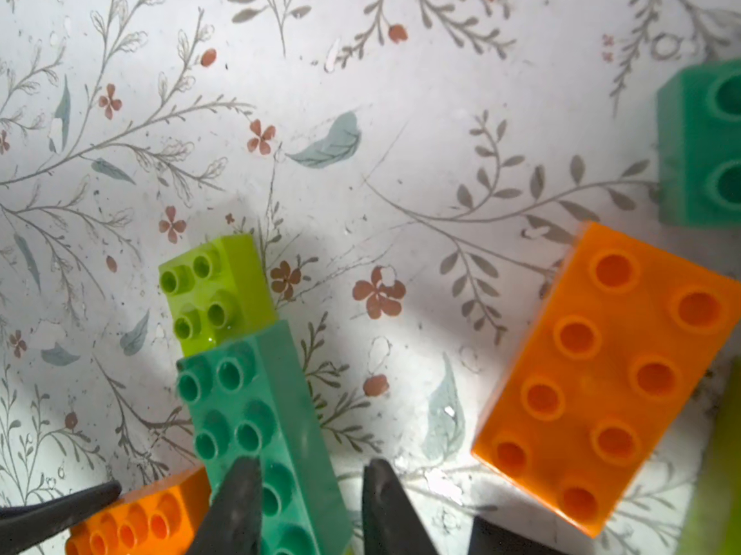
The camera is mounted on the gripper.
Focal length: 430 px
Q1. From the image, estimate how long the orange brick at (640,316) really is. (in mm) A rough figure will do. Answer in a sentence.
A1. I'd put the orange brick at (640,316) at 62 mm.

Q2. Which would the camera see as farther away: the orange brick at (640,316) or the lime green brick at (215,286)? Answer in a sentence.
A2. The lime green brick lies farther out.

